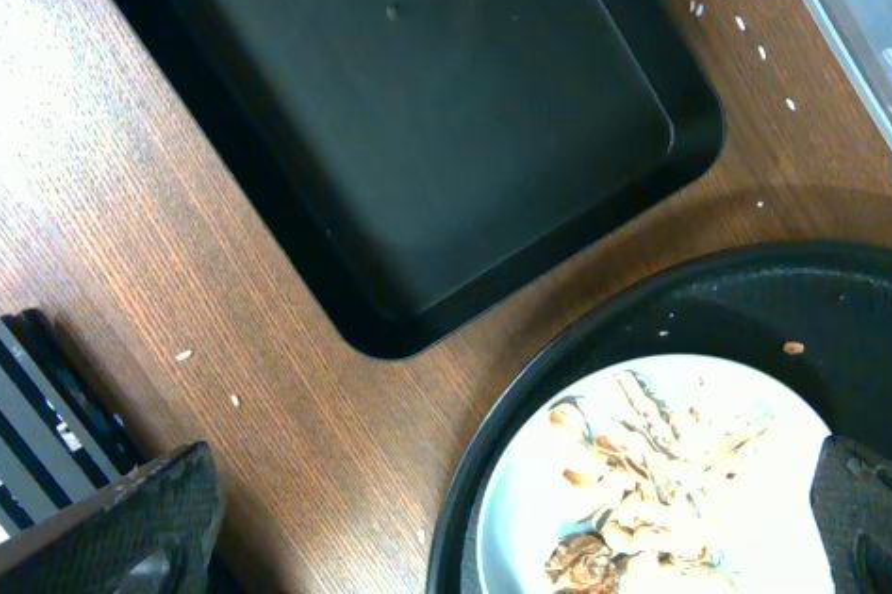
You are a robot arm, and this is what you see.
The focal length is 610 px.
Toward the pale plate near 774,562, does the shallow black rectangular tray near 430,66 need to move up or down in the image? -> Down
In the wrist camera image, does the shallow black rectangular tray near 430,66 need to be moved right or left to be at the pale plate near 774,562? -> Right
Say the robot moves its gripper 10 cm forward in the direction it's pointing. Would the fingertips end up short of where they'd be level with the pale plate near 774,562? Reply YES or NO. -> YES
